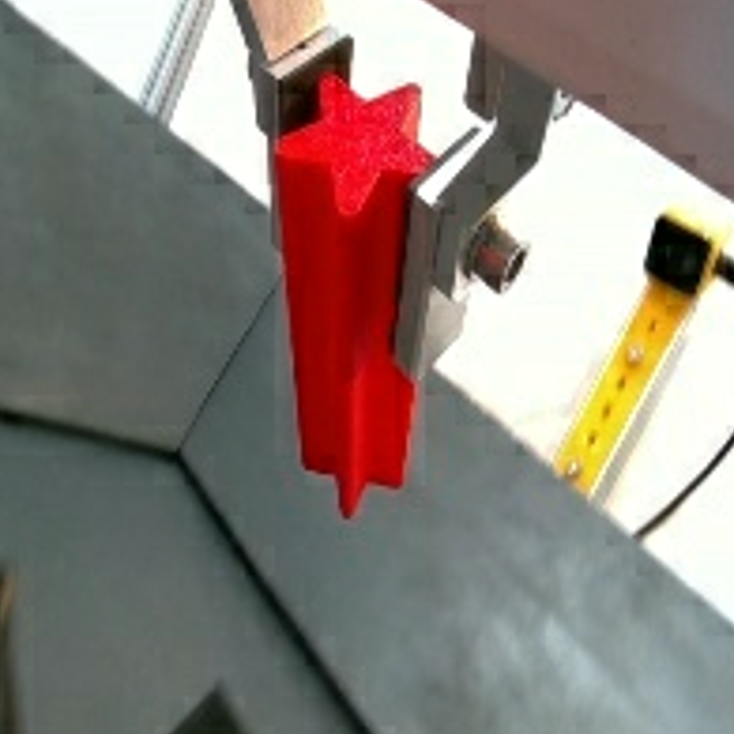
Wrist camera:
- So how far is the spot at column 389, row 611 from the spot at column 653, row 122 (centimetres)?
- Around 31.8 centimetres, point to point.
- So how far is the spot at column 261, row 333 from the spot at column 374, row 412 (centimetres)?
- Around 38.7 centimetres, point to point.
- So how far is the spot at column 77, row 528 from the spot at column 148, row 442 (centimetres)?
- Around 11.4 centimetres, point to point.
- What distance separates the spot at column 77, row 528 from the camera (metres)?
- That's 0.305 metres.
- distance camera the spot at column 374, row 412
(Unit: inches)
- Roughly 5.7 inches from the viewpoint.
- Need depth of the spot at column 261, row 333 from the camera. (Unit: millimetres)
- Roughly 518 millimetres.
